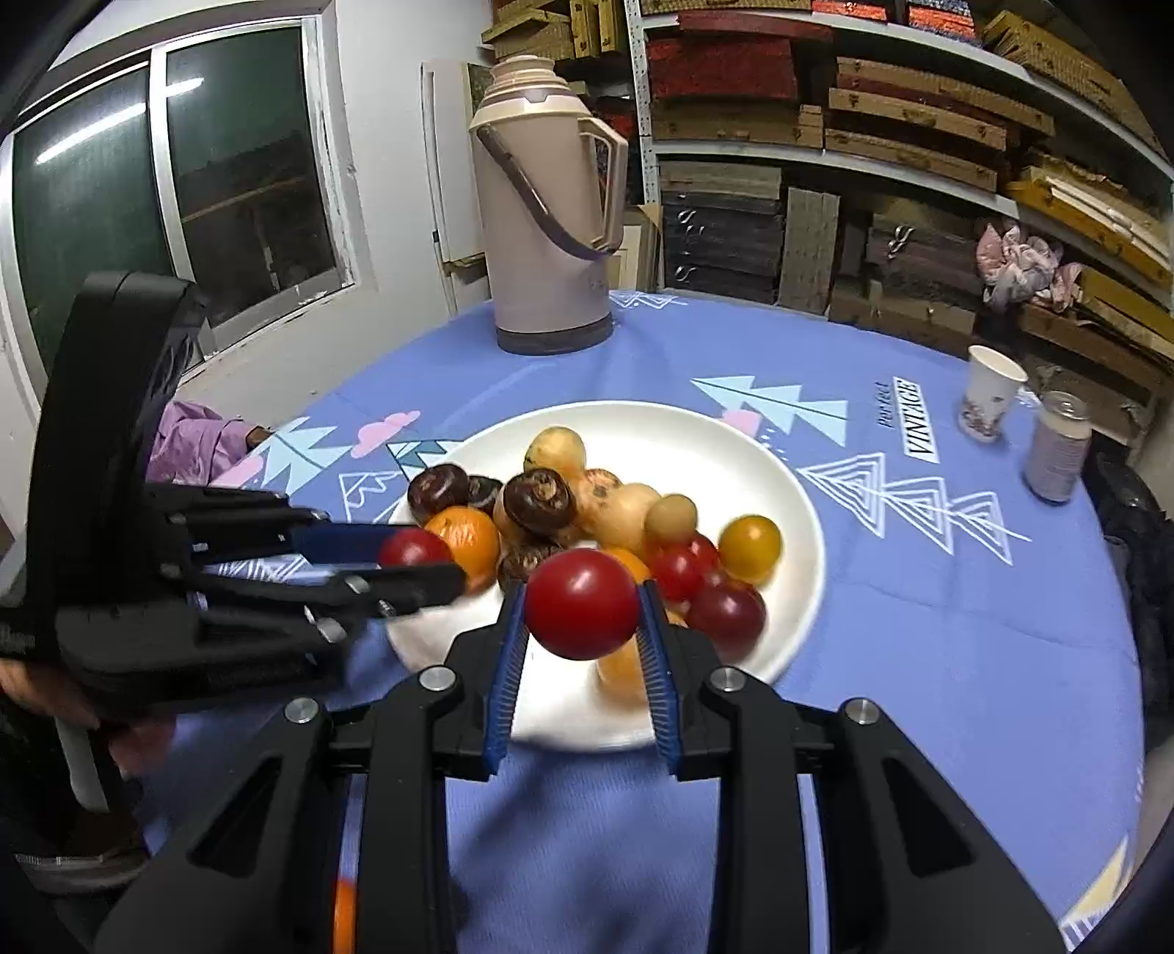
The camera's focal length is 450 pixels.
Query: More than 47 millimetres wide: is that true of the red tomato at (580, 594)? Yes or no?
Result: no
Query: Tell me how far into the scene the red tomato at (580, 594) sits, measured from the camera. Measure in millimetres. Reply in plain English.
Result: The camera is separated from the red tomato at (580, 594) by 106 millimetres.
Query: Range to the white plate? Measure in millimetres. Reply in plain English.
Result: The estimated depth of the white plate from the camera is 327 millimetres.
